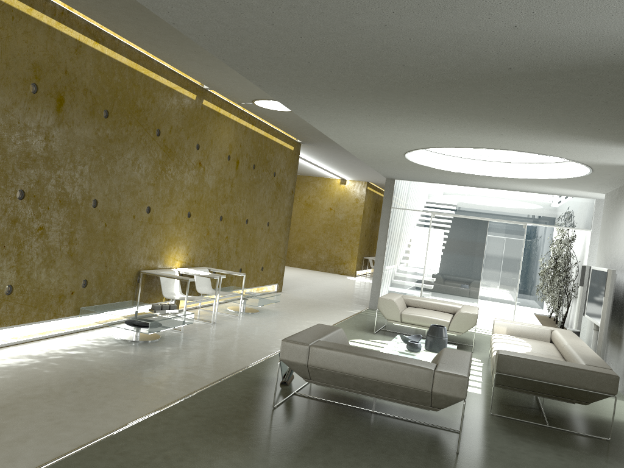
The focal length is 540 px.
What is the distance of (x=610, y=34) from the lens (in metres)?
2.81

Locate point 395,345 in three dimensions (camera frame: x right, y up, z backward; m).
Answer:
(1.02, -1.37, -6.60)

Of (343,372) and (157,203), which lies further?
(157,203)

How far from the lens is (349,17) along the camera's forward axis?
9.96ft

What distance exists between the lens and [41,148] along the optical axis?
17.1 ft

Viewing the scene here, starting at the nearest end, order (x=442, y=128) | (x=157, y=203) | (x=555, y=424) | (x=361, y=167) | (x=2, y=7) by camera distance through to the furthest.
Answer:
(x=2, y=7) → (x=555, y=424) → (x=442, y=128) → (x=157, y=203) → (x=361, y=167)

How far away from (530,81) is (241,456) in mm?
3171

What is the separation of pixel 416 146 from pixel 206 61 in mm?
2794

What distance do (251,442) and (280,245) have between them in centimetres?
794

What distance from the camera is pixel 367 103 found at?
196 inches

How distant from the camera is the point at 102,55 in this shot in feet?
19.1

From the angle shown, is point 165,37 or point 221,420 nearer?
point 221,420

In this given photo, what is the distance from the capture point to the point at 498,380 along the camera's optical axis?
5.08 meters

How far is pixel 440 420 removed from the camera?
4640 millimetres

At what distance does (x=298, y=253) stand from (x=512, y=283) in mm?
9927

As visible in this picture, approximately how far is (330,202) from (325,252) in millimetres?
1757

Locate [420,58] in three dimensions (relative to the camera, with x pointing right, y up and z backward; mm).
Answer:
(718, 1157, -3569)

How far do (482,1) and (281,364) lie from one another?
11.9 ft

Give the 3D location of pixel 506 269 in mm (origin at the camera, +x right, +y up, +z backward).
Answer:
(3693, -667, -10282)

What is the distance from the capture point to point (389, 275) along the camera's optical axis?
11.0 metres

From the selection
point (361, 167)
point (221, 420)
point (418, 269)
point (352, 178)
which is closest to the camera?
point (221, 420)

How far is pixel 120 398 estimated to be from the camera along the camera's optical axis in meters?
4.18

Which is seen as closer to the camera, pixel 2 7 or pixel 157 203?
pixel 2 7
